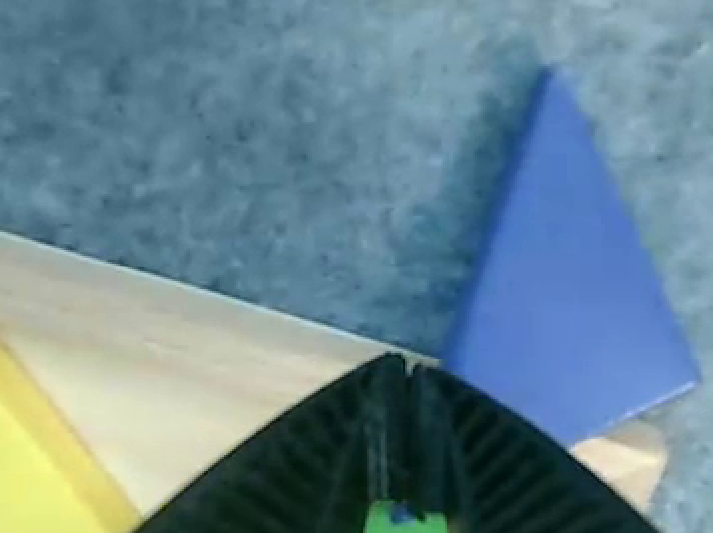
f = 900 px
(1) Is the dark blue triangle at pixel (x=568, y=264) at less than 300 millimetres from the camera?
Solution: Yes
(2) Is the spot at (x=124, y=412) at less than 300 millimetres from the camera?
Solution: Yes
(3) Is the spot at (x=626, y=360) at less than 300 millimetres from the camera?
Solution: Yes
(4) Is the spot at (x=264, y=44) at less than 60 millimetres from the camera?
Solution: No
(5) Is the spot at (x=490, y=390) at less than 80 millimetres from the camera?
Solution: No
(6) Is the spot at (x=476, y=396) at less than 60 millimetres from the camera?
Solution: No
